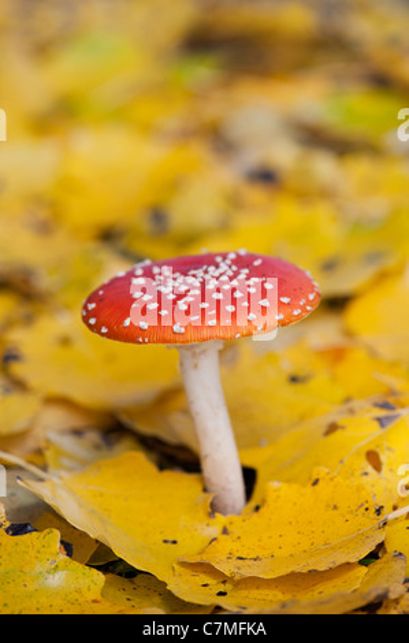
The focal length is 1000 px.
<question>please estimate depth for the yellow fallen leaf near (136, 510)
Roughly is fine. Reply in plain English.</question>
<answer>Roughly 42 centimeters.</answer>
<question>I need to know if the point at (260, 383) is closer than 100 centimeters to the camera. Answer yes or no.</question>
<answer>yes</answer>
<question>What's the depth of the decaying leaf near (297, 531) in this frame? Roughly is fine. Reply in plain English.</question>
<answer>39 centimeters, roughly.</answer>
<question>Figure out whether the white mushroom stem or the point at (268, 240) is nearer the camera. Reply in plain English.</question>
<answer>The white mushroom stem is closer to the camera.</answer>
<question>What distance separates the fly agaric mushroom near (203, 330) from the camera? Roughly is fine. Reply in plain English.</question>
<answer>Its depth is about 38 centimeters.</answer>
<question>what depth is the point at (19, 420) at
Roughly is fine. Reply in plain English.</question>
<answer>Close to 46 centimeters.</answer>
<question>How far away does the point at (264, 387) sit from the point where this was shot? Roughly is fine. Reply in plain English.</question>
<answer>About 49 centimeters from the camera.</answer>
